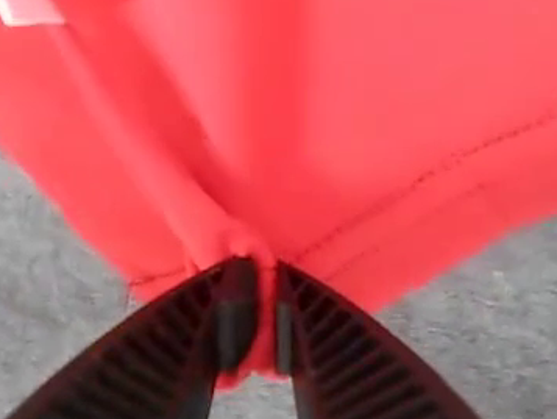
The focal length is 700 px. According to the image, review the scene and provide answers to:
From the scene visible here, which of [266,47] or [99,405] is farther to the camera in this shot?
[266,47]

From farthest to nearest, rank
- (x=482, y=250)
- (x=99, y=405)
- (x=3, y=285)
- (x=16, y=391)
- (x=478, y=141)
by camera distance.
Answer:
(x=16, y=391) → (x=3, y=285) → (x=482, y=250) → (x=478, y=141) → (x=99, y=405)

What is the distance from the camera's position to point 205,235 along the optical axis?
15.7cm

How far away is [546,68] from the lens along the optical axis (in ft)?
0.427

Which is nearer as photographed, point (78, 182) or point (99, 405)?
point (99, 405)

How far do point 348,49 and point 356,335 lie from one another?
5.9 cm

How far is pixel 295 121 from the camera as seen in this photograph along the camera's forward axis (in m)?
0.150

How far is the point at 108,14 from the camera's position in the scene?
0.493 feet

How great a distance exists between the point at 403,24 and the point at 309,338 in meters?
0.063

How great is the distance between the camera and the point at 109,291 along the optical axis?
0.674 feet

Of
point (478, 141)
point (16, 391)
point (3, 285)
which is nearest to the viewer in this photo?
point (478, 141)

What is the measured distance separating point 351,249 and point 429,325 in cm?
3.7

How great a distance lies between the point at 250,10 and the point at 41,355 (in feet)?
0.464

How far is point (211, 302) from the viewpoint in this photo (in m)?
0.121

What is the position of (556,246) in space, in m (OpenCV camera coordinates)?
(0.063, 0.008, 0.159)

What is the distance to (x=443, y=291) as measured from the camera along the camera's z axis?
0.175 m

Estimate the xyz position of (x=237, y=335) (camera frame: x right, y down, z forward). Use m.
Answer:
(-0.007, 0.021, 0.121)

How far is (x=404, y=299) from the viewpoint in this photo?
0.179 m

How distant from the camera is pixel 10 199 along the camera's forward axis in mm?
195

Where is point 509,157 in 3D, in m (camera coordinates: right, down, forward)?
(0.047, -0.011, 0.140)

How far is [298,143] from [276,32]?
0.025m

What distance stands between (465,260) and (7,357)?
0.494 feet

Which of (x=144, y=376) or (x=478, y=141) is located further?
(x=478, y=141)
